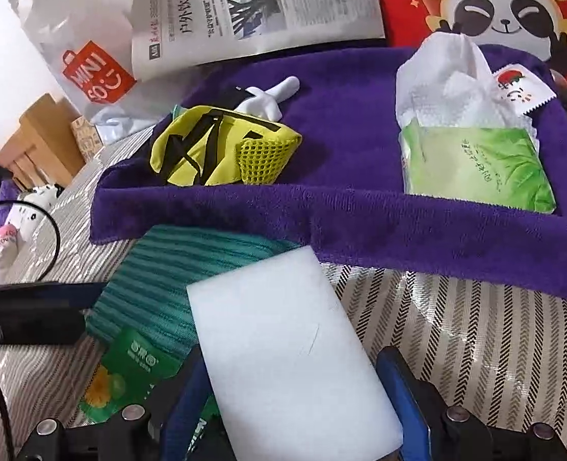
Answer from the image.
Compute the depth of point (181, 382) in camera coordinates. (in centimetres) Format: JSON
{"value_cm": 8.5}
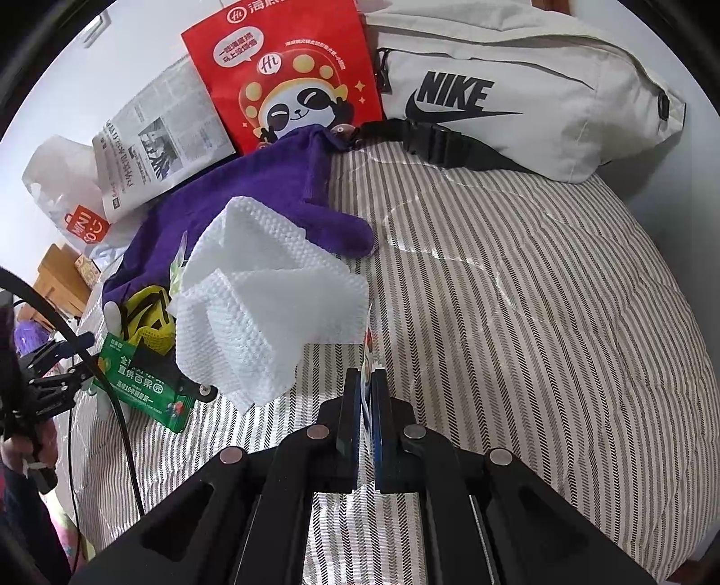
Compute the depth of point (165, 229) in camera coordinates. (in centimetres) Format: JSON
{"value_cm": 36.1}
